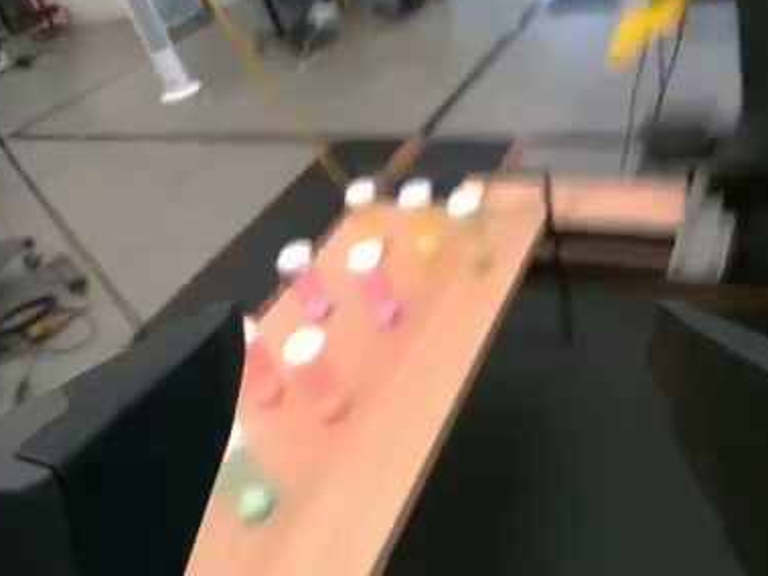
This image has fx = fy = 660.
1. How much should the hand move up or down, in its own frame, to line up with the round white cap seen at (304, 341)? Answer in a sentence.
For the arm to point straight at the round white cap seen at (304, 341), its up/down shift in the gripper frame is 16.2 centimeters down.
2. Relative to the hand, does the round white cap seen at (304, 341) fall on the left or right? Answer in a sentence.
Relative to the gripper, the round white cap seen at (304, 341) is on the left.
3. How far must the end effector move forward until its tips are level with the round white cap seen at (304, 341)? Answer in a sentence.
The round white cap seen at (304, 341) lies ahead of the gripper tips, along the gripper axis, by 27.0 centimeters.
